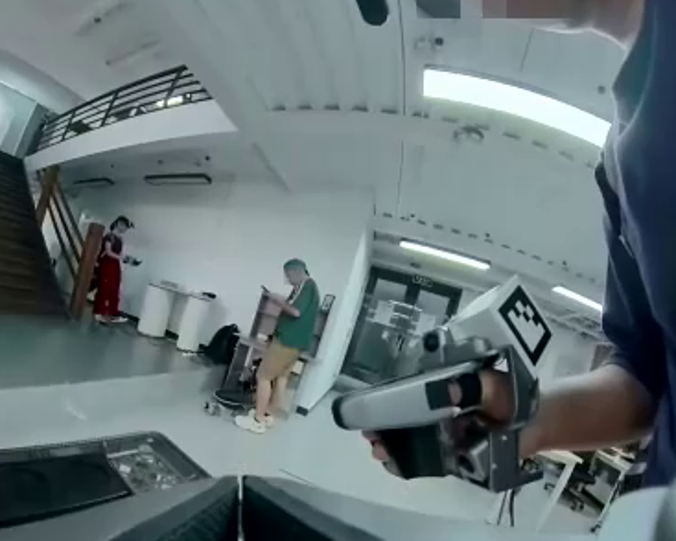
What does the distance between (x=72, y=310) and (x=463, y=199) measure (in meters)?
4.776

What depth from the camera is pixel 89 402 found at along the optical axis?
114.1cm

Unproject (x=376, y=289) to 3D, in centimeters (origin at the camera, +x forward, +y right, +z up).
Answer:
(599.1, 80.1, -38.5)

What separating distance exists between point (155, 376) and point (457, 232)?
13.691ft

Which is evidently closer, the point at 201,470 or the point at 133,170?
the point at 201,470

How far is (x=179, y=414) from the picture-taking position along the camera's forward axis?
1829 mm

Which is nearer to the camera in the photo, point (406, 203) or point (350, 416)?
point (350, 416)

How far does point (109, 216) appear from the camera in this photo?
13.535 feet

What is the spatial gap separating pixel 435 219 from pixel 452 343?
403.2cm

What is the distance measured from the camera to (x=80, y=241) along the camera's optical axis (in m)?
2.655

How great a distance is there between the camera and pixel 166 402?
75.56 inches

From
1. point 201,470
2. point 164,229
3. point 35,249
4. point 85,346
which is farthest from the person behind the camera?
point 164,229

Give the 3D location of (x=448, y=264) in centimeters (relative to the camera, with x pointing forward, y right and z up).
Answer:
(507.9, 191.6, 15.2)

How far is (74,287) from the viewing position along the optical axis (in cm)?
235.3

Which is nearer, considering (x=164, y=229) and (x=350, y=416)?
(x=350, y=416)

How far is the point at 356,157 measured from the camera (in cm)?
311.9

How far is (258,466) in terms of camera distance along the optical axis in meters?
1.568

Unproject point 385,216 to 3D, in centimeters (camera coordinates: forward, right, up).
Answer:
(429.5, 69.9, 78.7)

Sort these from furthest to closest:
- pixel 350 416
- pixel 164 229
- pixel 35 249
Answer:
pixel 164 229 → pixel 35 249 → pixel 350 416

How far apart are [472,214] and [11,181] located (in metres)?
7.137

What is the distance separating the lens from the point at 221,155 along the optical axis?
3.453 m

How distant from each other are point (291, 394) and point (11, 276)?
359.6 cm

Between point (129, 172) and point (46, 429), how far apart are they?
4464 mm
